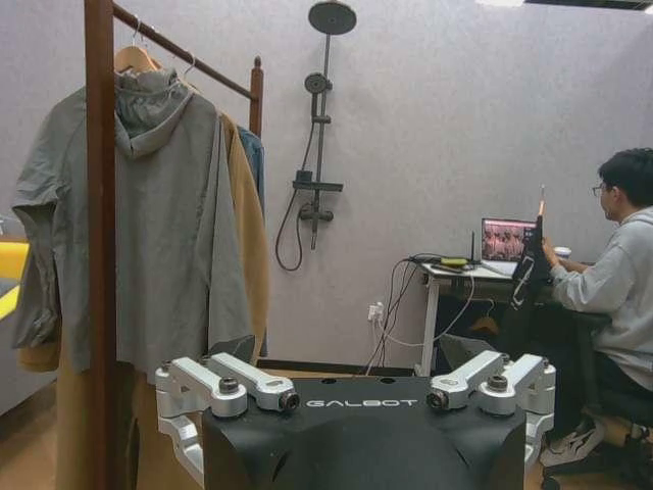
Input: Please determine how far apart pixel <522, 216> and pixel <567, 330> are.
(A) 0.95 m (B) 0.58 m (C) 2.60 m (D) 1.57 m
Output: (A) 0.95 m
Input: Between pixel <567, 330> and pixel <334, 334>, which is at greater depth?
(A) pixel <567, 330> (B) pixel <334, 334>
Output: (B) pixel <334, 334>
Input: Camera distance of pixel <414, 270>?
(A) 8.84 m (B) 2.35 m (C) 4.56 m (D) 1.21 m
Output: (B) 2.35 m
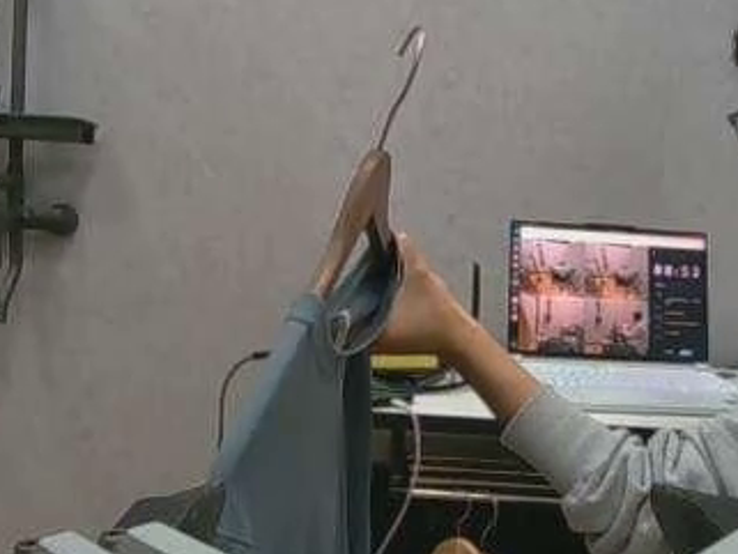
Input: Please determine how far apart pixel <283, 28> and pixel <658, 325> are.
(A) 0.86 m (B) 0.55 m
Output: (A) 0.86 m
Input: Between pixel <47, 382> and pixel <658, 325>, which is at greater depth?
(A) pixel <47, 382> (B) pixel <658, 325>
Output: (A) pixel <47, 382>
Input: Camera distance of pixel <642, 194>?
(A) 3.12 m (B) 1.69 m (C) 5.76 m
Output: (B) 1.69 m
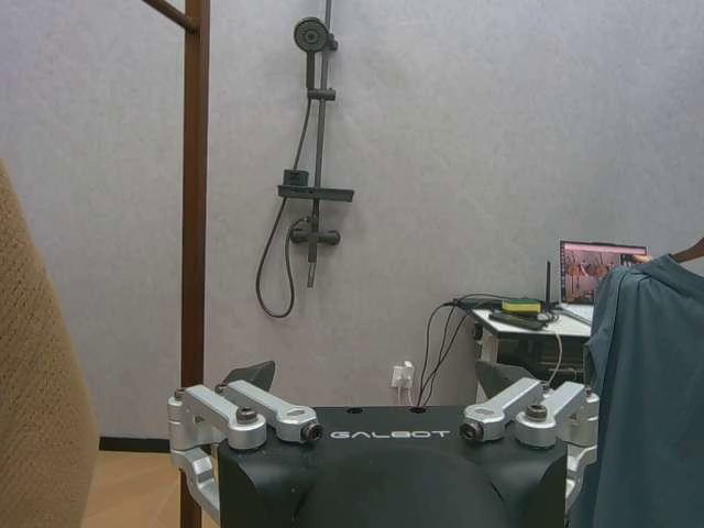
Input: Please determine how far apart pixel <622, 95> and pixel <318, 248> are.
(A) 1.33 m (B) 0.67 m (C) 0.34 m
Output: (A) 1.33 m
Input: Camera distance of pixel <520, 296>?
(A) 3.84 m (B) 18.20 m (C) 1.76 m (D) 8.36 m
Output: (C) 1.76 m
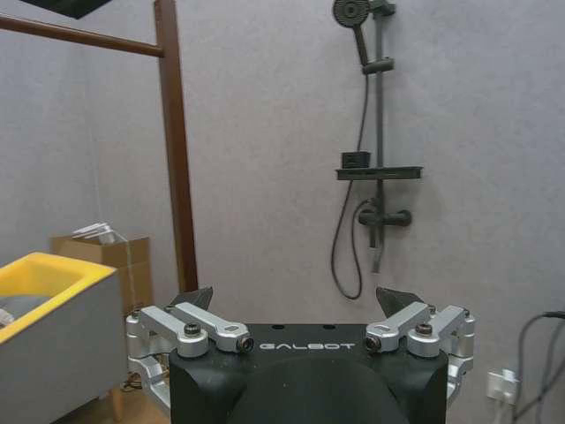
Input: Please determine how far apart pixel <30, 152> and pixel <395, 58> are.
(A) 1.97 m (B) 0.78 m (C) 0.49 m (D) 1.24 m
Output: (A) 1.97 m
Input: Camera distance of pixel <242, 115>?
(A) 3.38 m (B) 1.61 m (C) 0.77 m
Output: (B) 1.61 m
